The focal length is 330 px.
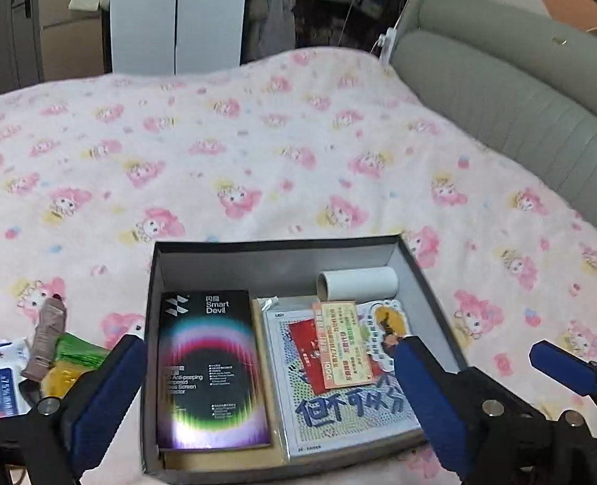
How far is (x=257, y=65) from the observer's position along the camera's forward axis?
3.309 feet

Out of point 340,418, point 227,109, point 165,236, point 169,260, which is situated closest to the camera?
point 340,418

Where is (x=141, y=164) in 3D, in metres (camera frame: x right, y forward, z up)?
(-0.310, 0.588, 0.158)

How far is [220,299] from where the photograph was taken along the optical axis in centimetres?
36.5

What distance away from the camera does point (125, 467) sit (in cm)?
23.1

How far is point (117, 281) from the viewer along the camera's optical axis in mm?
387

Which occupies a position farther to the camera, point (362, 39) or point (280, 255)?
point (362, 39)

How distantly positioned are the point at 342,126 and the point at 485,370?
2.118 feet

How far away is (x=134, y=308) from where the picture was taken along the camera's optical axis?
366 mm

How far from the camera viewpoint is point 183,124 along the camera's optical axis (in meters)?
0.757

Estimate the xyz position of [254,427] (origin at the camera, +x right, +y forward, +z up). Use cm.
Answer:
(-3.8, 26.8, -17.1)

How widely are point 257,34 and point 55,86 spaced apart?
1.253 meters

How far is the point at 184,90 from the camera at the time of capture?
840 mm

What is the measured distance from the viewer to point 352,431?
0.927 feet

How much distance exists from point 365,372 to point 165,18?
76.50 inches

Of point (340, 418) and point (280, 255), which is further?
point (280, 255)

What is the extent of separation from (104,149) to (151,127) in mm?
144

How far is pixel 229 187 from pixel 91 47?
1.738 meters

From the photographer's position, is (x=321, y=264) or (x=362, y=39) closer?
(x=321, y=264)

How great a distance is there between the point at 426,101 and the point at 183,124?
811mm

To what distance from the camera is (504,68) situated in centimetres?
76.1

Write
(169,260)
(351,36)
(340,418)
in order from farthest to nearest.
1. (351,36)
2. (169,260)
3. (340,418)

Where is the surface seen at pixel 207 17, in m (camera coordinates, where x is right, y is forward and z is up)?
(-0.477, 1.485, 1.275)
